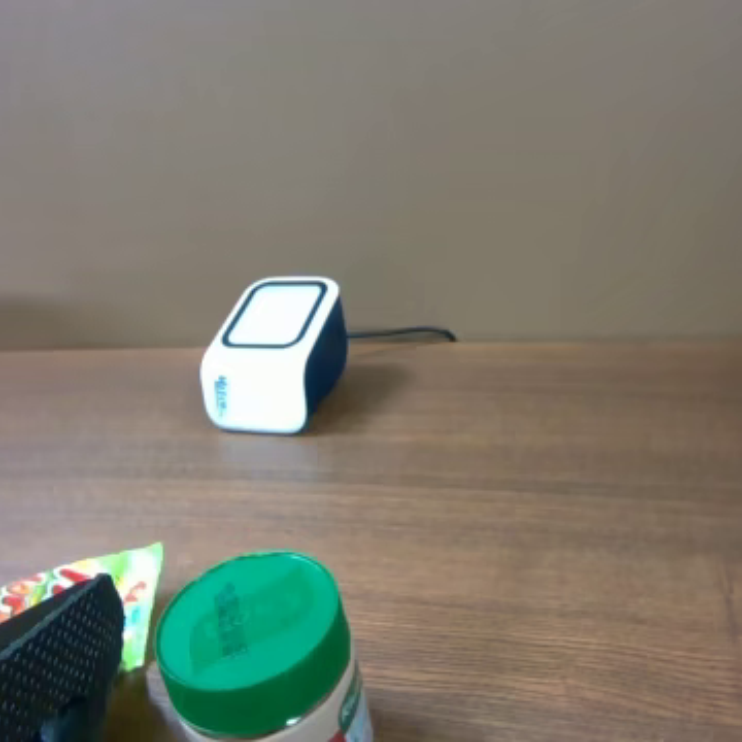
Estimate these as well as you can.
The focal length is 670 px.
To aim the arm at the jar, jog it 6.4 centimeters left and 10.4 centimeters down.
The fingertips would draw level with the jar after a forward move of 9.2 centimeters.
